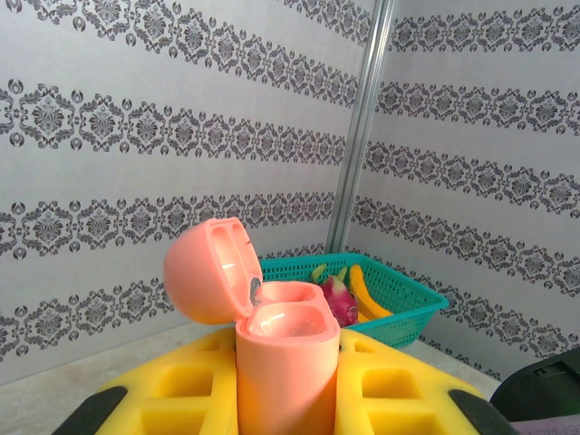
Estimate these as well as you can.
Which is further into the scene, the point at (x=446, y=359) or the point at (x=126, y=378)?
the point at (x=446, y=359)
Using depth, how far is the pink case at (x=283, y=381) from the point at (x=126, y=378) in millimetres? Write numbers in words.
twenty-nine millimetres
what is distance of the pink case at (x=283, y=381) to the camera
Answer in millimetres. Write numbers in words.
sixty-three millimetres
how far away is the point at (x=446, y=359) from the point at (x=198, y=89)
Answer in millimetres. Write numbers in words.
six hundred forty-five millimetres
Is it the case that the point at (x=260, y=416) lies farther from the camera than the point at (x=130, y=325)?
no
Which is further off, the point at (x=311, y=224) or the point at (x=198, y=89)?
the point at (x=311, y=224)
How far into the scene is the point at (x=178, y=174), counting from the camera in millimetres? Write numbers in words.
five hundred fifty millimetres
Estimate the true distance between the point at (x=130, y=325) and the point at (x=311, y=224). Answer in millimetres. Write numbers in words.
four hundred fifty millimetres
